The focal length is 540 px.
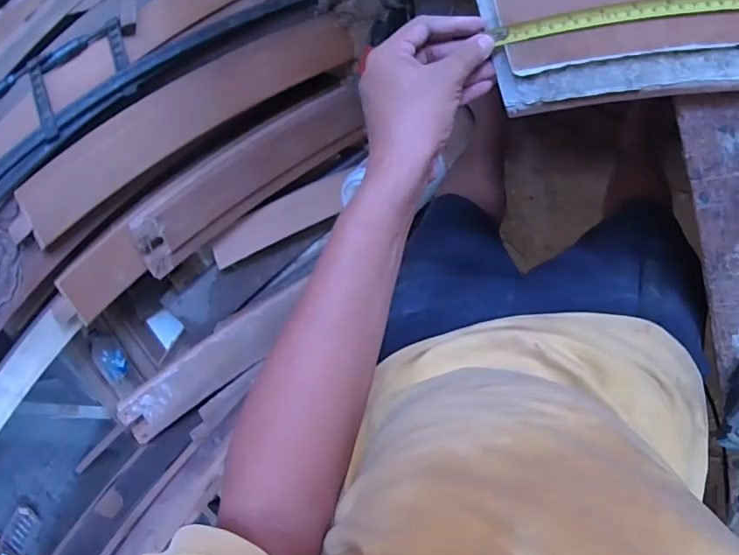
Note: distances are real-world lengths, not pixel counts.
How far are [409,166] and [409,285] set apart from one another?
0.984 ft

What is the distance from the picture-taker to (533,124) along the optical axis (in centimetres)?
119.0

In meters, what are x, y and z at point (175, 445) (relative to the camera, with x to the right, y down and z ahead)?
(-0.546, 0.396, 1.330)

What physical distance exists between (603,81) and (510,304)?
25.6 cm

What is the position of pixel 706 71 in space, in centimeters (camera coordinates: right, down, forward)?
(23.8, -17.1, 33.6)

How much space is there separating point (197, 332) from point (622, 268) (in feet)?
3.501

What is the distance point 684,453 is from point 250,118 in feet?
3.599

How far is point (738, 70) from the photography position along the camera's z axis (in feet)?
1.053

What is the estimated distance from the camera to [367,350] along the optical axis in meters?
0.369

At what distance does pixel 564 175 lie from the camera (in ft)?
3.951

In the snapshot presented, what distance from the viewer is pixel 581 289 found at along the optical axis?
0.520 metres

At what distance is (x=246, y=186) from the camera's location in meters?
1.194

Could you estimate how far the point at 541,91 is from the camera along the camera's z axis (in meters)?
0.416

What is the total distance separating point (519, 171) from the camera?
1255 millimetres

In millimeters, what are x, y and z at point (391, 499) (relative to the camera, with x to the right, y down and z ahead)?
(7, 124, 292)

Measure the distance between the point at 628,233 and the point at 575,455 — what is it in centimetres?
44.7

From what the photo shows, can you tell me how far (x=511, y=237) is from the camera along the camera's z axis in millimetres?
1353

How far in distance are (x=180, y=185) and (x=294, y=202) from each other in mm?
295
